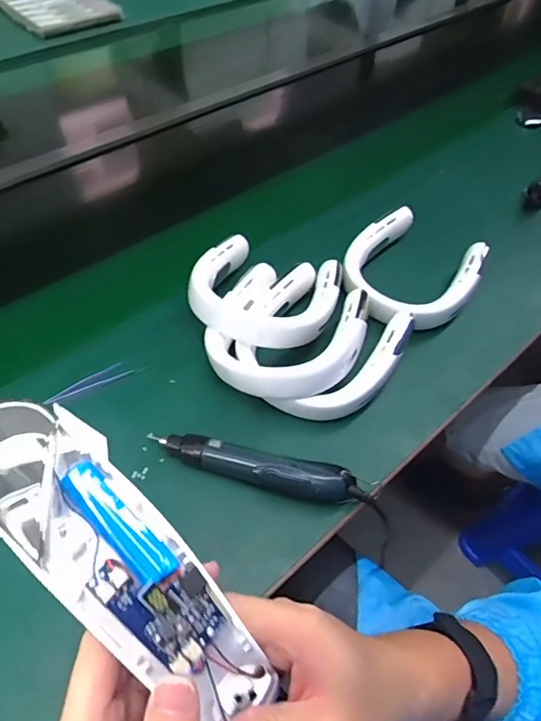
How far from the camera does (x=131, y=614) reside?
0.709ft

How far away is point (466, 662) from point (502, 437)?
0.664 metres

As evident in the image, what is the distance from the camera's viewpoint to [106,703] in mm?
213

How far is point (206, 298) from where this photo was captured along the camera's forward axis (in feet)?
2.000

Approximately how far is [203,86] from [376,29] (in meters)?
0.774

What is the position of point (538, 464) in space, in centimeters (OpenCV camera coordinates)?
(46.8, 18.1, 86.0)

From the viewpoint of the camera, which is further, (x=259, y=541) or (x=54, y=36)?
(x=54, y=36)

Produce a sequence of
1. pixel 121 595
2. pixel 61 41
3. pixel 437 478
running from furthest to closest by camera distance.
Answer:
pixel 437 478 → pixel 61 41 → pixel 121 595

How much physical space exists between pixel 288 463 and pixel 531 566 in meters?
0.885

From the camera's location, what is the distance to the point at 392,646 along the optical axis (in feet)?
0.976

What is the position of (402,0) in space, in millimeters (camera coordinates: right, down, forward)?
(517, -1408, 1921)

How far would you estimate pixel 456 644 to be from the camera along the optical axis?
31.7 centimetres

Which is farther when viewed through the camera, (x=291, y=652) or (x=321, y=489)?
(x=321, y=489)

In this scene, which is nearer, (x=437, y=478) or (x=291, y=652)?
(x=291, y=652)

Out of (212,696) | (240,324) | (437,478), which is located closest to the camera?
(212,696)

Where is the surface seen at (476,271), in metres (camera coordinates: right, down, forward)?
(0.298, -0.129, 0.711)

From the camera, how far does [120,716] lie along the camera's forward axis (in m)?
0.219

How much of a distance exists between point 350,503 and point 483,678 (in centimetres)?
23.2

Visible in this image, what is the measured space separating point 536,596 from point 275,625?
0.242 m

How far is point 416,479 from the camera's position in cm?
150.3

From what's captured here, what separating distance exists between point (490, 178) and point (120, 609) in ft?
4.005

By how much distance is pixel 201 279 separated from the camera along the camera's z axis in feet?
2.027

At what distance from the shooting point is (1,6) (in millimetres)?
1363
